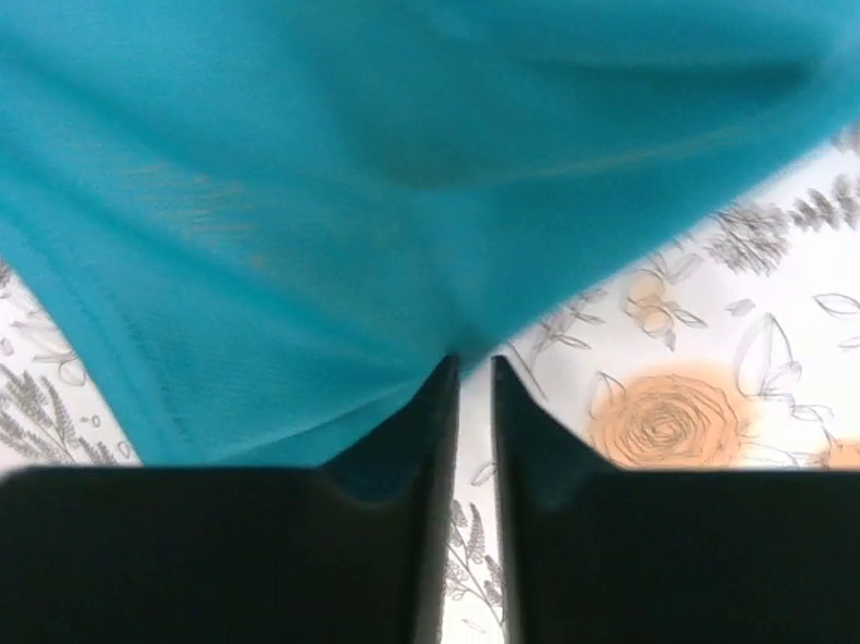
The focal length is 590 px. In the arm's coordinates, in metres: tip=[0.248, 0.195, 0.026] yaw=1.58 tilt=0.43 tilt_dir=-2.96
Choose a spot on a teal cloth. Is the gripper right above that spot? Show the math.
Teal cloth: at (314, 159)
Spot straight below the gripper: (477, 342)
Error right in the picture ≈ -0.040 m
Error up in the picture ≈ 0.049 m
Picture right, in the arm's axes = (cos(yaw), sin(yaw)) = (cos(1.58), sin(1.58)) = (-0.009, 1.000)
Picture up, in the arm's axes = (-sin(yaw), cos(yaw)) = (-1.000, -0.009)
Move = error right · picture right + error up · picture up = -0.040 · (-0.009, 1.000) + 0.049 · (-1.000, -0.009) = (-0.049, -0.040) m
Target = tip + move = (0.248, 0.195) + (-0.049, -0.040) = (0.199, 0.155) m
Length of the move = √((-0.049)² + (-0.040)²) = 0.063 m
Lined up (within 0.02 m)? 0.063 ≥ 0.02, so no
